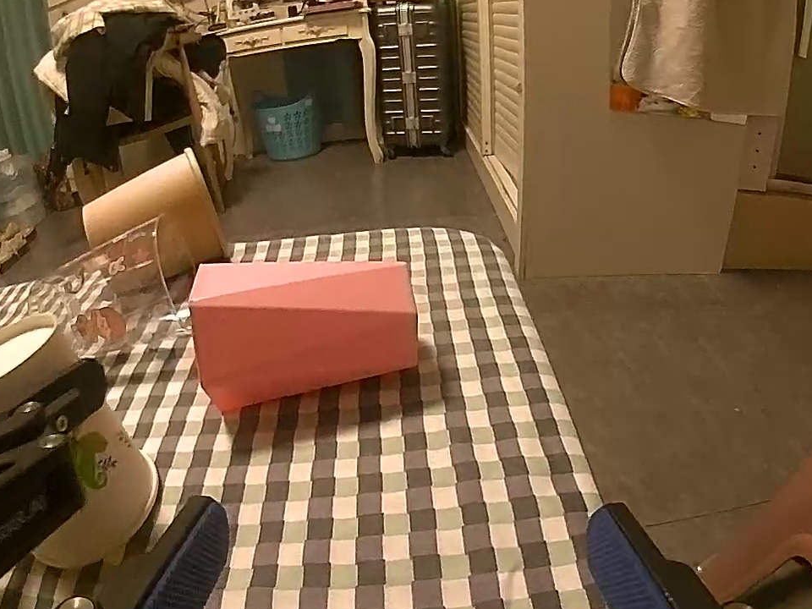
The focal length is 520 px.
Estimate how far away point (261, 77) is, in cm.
225.9
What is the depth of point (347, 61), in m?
2.13
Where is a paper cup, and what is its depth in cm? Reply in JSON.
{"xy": [21, 358], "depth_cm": 14.0}
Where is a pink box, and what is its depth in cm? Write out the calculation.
Location: (275, 327)
Opposite edges: (193, 341), (416, 314)
Size in the image = √((416 − 193)² + (341 − 314)²) = 225 px
Real size ≈ 9.5 cm
Depth = focal length × real size ÷ size in the image = 520 × 9.5 ÷ 225 = 22.0 cm
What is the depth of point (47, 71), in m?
1.25
